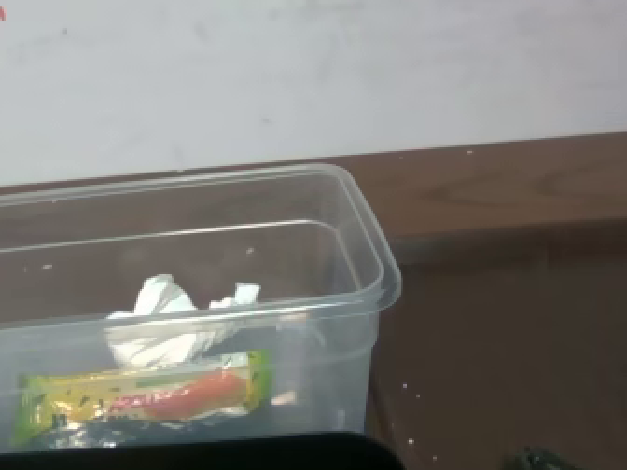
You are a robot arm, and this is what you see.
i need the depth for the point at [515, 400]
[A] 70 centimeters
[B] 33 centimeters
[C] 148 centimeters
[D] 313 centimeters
B
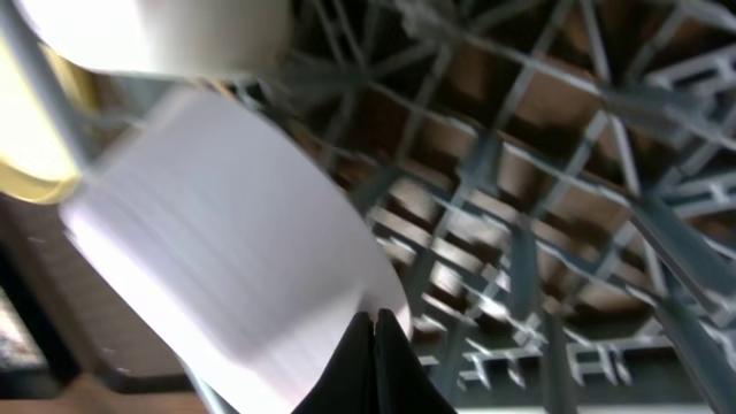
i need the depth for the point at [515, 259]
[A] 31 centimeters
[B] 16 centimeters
B
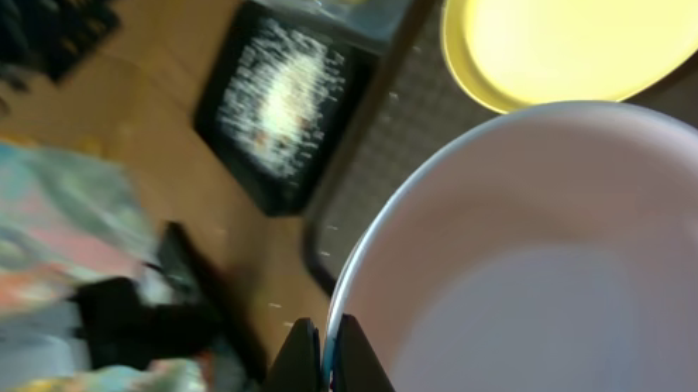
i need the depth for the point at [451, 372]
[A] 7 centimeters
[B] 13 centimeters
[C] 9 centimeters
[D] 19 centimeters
B
